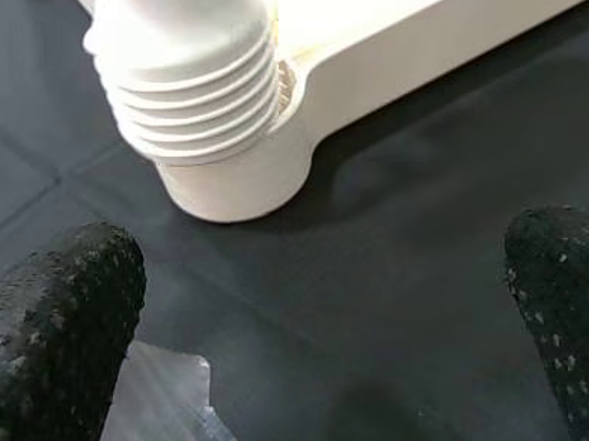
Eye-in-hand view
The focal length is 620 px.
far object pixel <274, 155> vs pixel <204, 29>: pixel <274, 155>
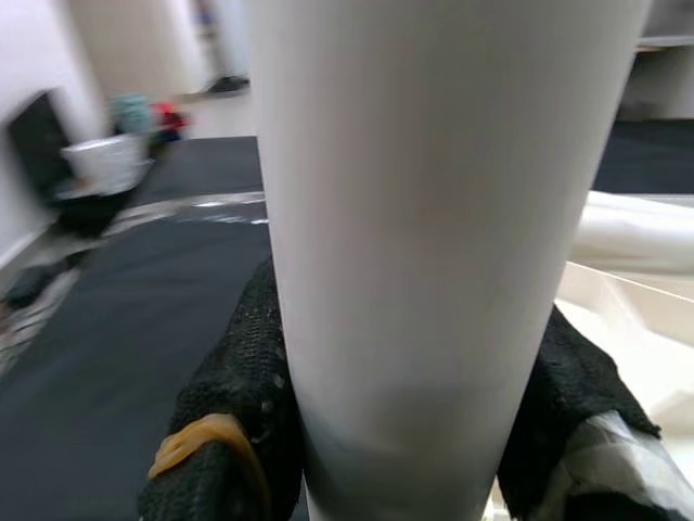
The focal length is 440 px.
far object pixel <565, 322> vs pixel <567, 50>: pixel <565, 322>
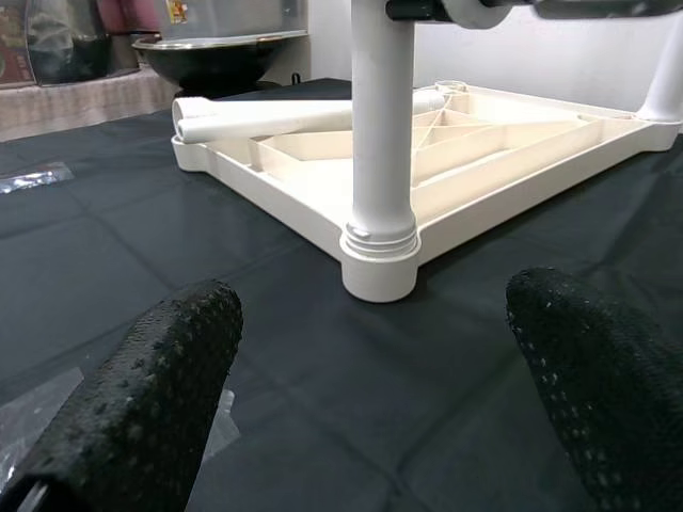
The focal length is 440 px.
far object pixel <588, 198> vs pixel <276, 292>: pixel <588, 198>
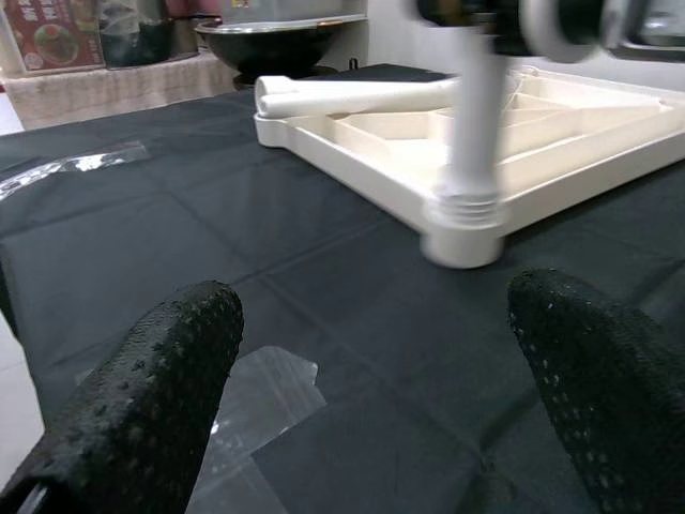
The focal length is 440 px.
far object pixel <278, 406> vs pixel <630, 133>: pixel <630, 133>
